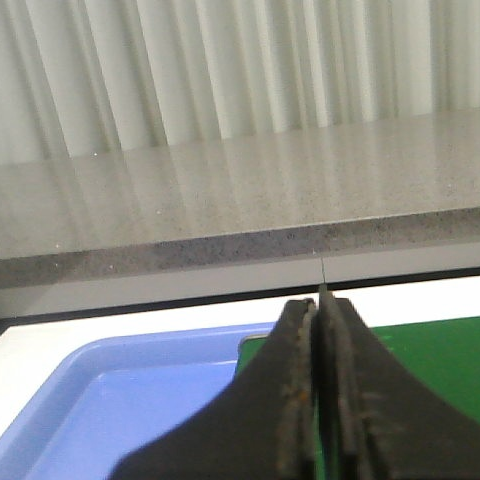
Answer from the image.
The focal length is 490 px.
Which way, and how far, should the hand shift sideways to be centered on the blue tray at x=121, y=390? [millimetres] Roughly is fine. Left by 182 millimetres
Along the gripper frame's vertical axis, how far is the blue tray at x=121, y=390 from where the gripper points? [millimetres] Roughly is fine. Down by 251 millimetres
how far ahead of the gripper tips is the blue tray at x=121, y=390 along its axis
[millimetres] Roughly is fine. 298 millimetres
